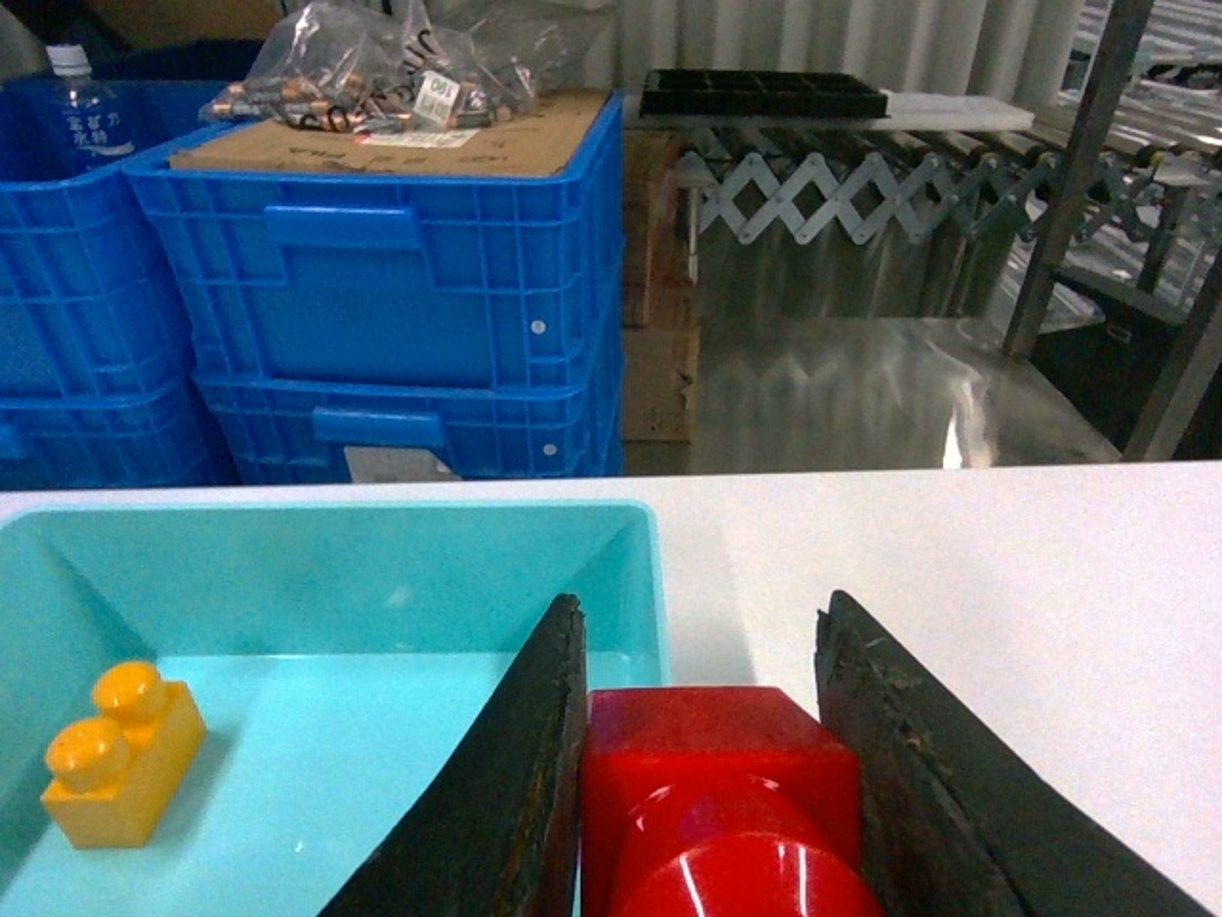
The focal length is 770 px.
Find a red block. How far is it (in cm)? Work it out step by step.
Position in the image: (718, 774)
Endpoints: (583, 802), (860, 802)
Size in the image = 860 - 583 = 277 px
Real size ~ 2.9 cm
Distance from the camera = focal length * real size / size in the image = 770 * 2.9 / 277 = 8.1 cm
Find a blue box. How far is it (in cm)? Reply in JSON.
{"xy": [650, 574], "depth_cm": 34.3}
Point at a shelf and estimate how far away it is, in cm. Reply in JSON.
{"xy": [1081, 182], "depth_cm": 115.7}
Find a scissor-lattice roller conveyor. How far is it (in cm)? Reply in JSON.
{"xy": [860, 182], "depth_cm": 138.8}
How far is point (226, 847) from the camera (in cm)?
33.3
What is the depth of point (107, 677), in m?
0.338
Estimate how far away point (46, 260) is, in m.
0.515
